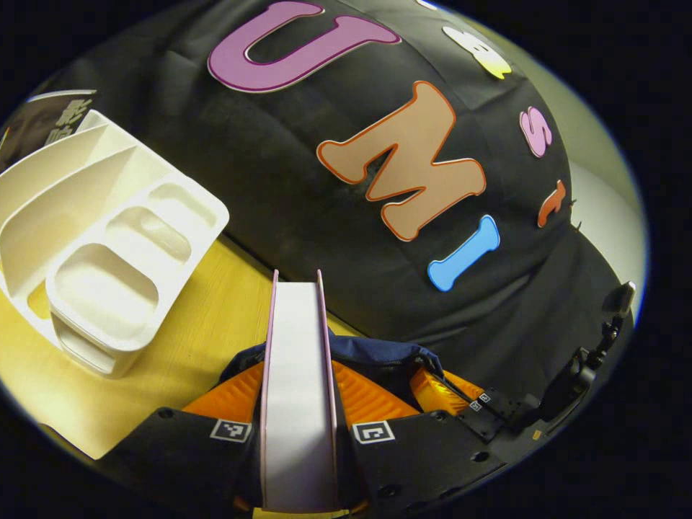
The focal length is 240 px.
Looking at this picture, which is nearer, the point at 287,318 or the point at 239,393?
the point at 239,393

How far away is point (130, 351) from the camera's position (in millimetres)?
104

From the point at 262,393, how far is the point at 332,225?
0.440 m

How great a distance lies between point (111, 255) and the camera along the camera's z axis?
123 millimetres

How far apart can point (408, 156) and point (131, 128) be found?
623 millimetres

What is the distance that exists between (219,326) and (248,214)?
275 millimetres

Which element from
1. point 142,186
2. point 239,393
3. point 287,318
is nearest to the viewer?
point 239,393

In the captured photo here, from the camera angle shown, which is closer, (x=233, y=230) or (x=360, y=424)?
(x=360, y=424)

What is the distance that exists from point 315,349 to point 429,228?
1.617 ft

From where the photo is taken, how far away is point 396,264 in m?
0.604

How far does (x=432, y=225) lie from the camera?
1.744 ft

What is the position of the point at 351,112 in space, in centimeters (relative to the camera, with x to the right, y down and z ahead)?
(2.5, -30.1, 34.0)

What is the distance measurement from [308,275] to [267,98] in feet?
1.585

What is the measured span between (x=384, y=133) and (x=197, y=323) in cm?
50.4

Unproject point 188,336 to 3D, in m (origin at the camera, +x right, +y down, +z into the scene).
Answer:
(-0.241, 0.139, 0.281)

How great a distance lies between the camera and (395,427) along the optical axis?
6.5 centimetres

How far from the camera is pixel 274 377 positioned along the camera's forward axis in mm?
103

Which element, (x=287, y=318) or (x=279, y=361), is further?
(x=287, y=318)

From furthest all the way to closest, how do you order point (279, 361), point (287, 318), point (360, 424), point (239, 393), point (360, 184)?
point (360, 184)
point (287, 318)
point (279, 361)
point (239, 393)
point (360, 424)

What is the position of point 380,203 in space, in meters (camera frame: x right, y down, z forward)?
(0.077, -0.133, 0.475)

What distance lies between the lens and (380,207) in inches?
18.90

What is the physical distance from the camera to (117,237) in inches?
5.29

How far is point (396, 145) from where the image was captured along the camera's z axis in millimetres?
385
